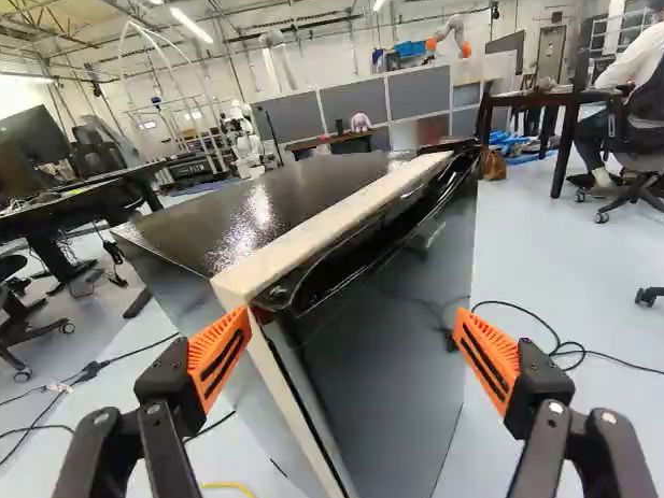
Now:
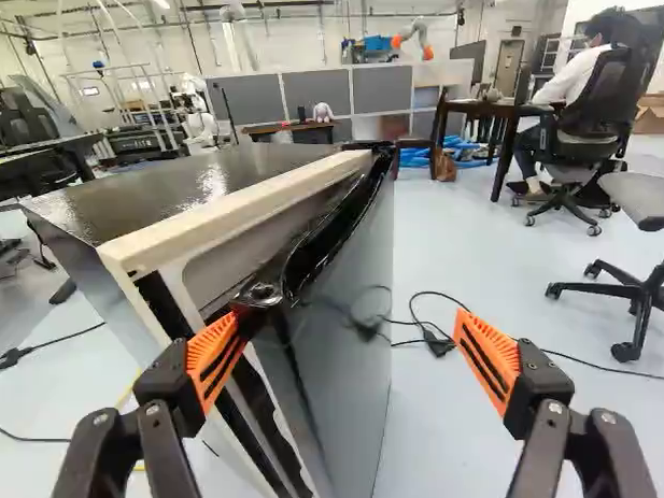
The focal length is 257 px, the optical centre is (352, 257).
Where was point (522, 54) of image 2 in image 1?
[565, 40]
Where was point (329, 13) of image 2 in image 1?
[359, 26]
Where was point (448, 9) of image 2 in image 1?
[480, 4]
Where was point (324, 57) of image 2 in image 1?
[356, 70]
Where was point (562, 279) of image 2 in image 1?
[654, 283]
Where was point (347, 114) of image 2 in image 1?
[384, 122]
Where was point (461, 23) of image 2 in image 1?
[495, 16]
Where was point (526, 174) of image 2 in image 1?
[592, 166]
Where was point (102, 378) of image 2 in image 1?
hidden
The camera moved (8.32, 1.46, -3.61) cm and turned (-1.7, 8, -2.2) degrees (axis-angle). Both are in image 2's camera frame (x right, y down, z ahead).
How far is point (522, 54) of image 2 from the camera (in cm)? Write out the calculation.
Match in image 1: (565, 40)
Lens distortion: too large to triangulate
Estimated depth ~ 652.4 cm
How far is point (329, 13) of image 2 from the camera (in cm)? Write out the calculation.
Match in image 1: (359, 26)
Lens distortion: small
Corrected for the turn = (359, 26) rotated by (1.7, -8, 2.2) degrees = (332, 11)
Parallax in x = 332 - 329 = 3 px, too small to triangulate
Estimated depth ~ 599.1 cm
